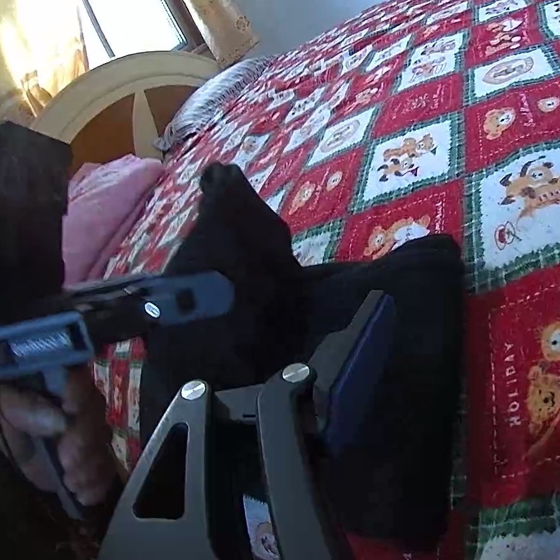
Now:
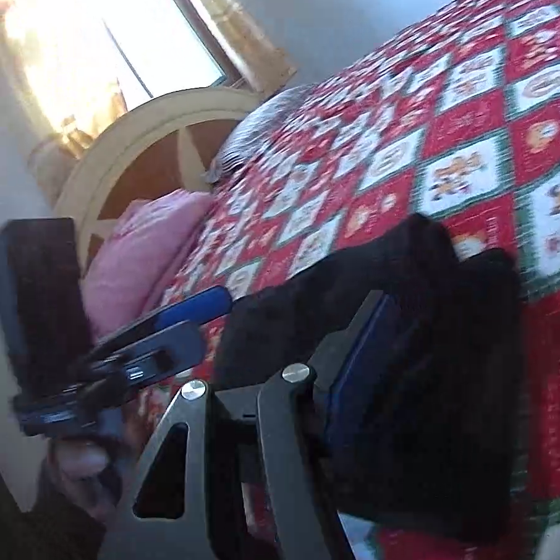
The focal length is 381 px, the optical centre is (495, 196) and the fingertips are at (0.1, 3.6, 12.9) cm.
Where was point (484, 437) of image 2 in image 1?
[427, 438]
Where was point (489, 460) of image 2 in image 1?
[431, 464]
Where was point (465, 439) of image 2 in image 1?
[413, 440]
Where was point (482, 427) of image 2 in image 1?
[426, 428]
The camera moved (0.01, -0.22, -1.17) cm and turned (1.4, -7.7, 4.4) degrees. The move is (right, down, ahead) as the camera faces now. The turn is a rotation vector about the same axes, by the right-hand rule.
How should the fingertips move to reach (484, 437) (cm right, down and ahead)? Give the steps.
In image 1: (427, 438)
Lens distortion: too large to triangulate
Depth by eye ≈ 12.0 cm
Right of the camera ≈ -0.4 cm
Down from the camera ≈ 8.9 cm
From the fingertips = (right, down, depth) - fingertips = (-0.4, 8.9, 12.0) - (0.1, 3.6, 12.9) = (-0.5, 5.3, -0.9) cm
If I closed now, would that point be between the fingertips? no
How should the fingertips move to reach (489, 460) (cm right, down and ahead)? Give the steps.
In image 1: (431, 464)
Lens distortion: too large to triangulate
Depth by eye ≈ 11.3 cm
Right of the camera ≈ -0.2 cm
Down from the camera ≈ 9.5 cm
From the fingertips = (right, down, depth) - fingertips = (-0.2, 9.5, 11.3) - (0.1, 3.6, 12.9) = (-0.3, 5.9, -1.6) cm
If I closed now, would that point be between the fingertips? no
